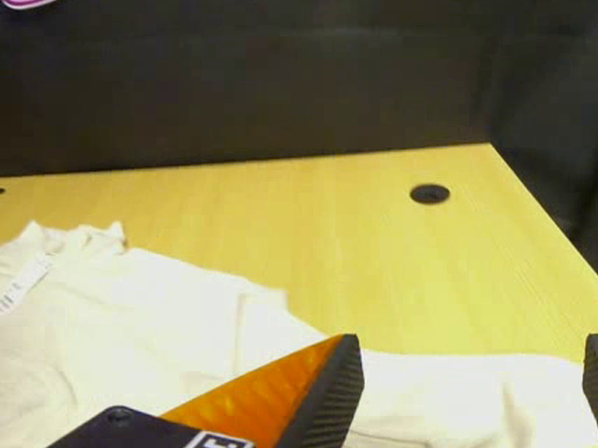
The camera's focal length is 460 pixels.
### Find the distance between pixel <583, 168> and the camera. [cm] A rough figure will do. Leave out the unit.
64

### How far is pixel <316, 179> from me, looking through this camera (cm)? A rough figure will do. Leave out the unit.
65

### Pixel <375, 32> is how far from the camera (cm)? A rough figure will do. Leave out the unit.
54

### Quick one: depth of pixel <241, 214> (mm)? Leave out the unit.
599

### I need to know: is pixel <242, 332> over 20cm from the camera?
Yes.

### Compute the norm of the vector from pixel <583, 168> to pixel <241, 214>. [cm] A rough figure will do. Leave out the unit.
56

